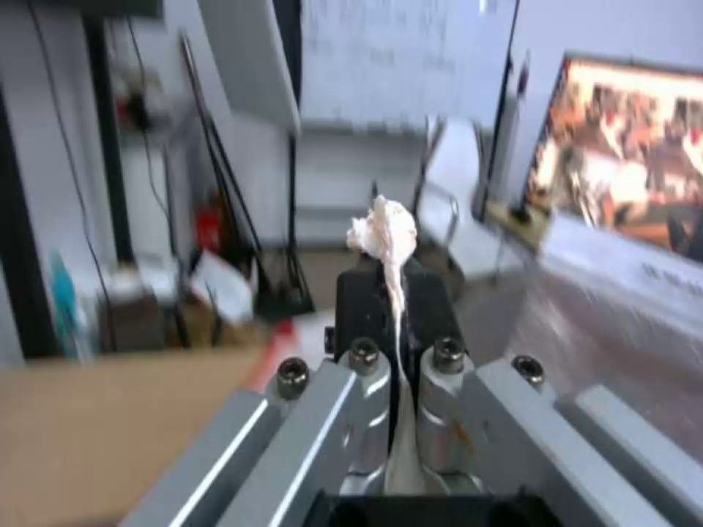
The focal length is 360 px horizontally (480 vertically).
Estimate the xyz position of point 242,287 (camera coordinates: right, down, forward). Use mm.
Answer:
(-582, 101, 1834)

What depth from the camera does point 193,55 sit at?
235.1cm

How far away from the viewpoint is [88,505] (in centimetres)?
41.7

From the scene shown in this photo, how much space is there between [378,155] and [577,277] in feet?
9.131

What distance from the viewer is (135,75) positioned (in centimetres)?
174.3

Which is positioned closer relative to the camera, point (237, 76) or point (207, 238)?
point (237, 76)

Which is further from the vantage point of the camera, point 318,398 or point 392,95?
point 392,95

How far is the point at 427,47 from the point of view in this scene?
8.721 ft

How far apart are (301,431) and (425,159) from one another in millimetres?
2307

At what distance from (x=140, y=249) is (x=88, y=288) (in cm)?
70.4

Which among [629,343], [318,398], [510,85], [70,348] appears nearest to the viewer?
[318,398]

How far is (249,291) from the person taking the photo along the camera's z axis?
73.10 inches

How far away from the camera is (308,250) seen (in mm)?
2968

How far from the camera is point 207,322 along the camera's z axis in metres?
1.678

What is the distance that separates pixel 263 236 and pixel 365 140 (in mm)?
1010

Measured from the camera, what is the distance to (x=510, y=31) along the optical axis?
9.258 feet

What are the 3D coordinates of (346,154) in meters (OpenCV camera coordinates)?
(-0.071, -0.646, 2.878)
